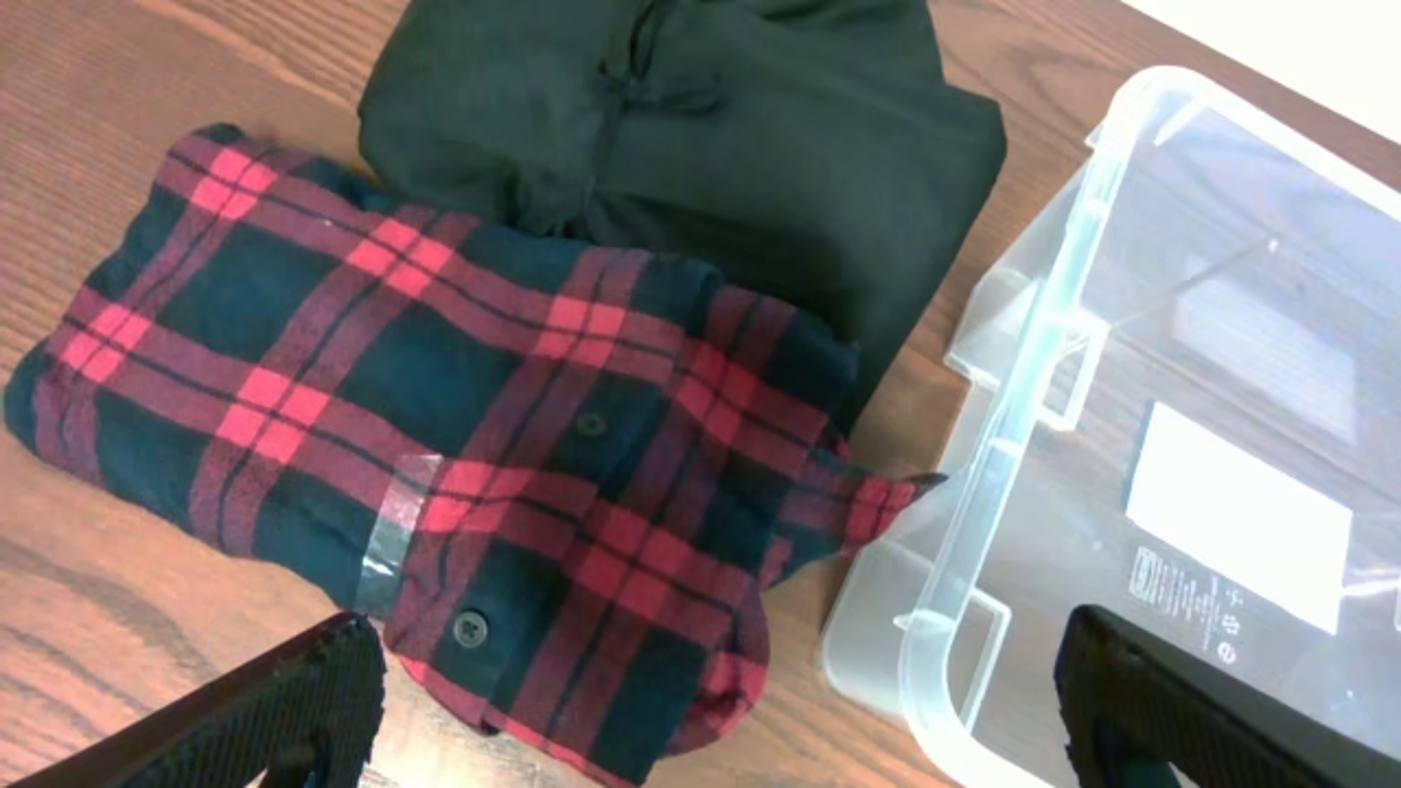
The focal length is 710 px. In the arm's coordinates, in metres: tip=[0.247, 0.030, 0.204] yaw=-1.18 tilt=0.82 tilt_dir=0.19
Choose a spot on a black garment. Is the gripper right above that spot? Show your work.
Black garment: at (740, 132)
Where the gripper would land: (608, 648)
Gap right in the picture ≈ 0.051 m
Gap up in the picture ≈ 0.223 m
Picture right, in the arm's axes = (cos(yaw), sin(yaw)) = (cos(-1.18), sin(-1.18)) = (0.381, -0.925)
Picture up, in the arm's axes = (-sin(yaw), cos(yaw)) = (0.925, 0.381)
Move = gap right * picture right + gap up * picture up = 0.051 * (0.381, -0.925) + 0.223 * (0.925, 0.381) = (0.226, 0.038) m
Goal = tip + move = (0.247, 0.030) + (0.226, 0.038) = (0.473, 0.068) m
Length of the move = sqrt(0.226^2 + 0.038^2) = 0.229 m
Lined up (within 0.02 m)? 0.229 >= 0.02, so no
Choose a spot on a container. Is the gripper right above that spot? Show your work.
Container: at (1170, 462)
Where the gripper would land: (608, 648)
Gap right in the picture ≈ 0.291 m
Gap up in the picture ≈ 0.092 m
Picture right, in the arm's axes = (cos(yaw), sin(yaw)) = (cos(-1.18), sin(-1.18)) = (0.381, -0.925)
Picture up, in the arm's axes = (-sin(yaw), cos(yaw)) = (0.925, 0.381)
Move = gap right * picture right + gap up * picture up = 0.291 * (0.381, -0.925) + 0.092 * (0.925, 0.381) = (0.196, -0.234) m
Goal = tip + move = (0.247, 0.030) + (0.196, -0.234) = (0.443, -0.204) m
Length of the move = sqrt(0.196^2 + (-0.234)^2) = 0.305 m
Lined up (within 0.02 m)? 0.305 >= 0.02, so no
